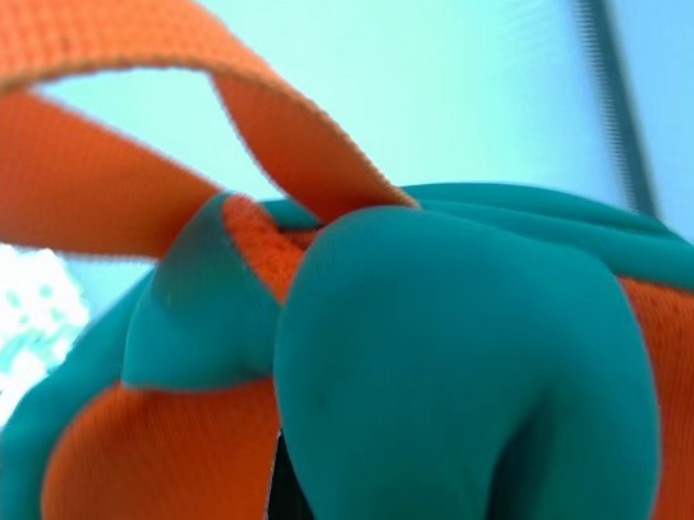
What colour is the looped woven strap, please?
Bright orange.
How far is the orange strap at (96, 165) from me, looking through this camera? I need it in inches.
Close to 3.1 inches.
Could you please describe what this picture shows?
A close-up shows teal and orange glove-like fingers pinching a looped orange woven strap, with a blurry pale blue background behind them.
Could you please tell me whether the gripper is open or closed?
The gripper appears to be closed, with its fingers pressed together.
dist the spot at (384, 189) to the orange strap at (96, 165)? I need it in inches.
roughly 1.8 inches
